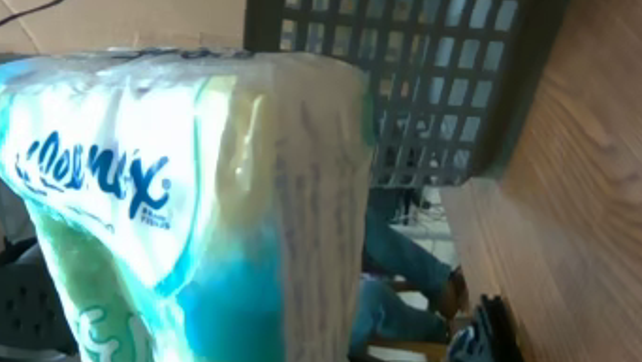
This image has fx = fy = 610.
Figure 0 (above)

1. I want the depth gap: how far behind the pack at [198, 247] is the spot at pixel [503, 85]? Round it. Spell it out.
Fifty-two centimetres
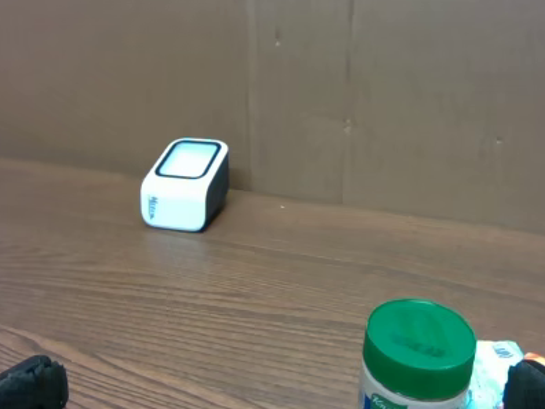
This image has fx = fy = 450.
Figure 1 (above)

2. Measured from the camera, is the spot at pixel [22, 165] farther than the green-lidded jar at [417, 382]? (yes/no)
Yes
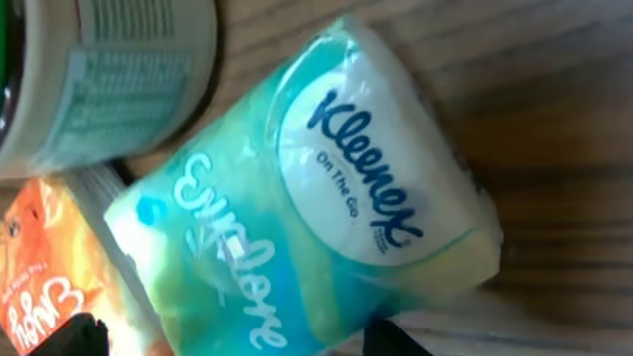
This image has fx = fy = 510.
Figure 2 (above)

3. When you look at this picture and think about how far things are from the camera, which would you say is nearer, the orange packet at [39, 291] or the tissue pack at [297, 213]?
The tissue pack
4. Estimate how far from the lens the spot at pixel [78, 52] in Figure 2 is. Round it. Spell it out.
Eight centimetres
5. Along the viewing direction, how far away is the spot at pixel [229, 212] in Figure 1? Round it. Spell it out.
Sixty-three centimetres
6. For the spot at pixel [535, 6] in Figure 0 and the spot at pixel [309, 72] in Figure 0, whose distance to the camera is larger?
The spot at pixel [535, 6] in Figure 0
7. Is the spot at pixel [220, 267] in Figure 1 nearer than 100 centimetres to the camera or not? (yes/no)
Yes
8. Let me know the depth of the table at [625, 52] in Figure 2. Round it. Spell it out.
Ten centimetres
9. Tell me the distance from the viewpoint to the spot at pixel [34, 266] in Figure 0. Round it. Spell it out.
Thirty-nine centimetres
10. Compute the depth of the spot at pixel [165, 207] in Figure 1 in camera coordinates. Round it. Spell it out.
Fifty-seven centimetres
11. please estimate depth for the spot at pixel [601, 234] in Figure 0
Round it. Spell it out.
Forty-three centimetres
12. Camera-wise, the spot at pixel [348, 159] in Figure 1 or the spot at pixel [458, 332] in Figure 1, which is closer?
The spot at pixel [458, 332] in Figure 1
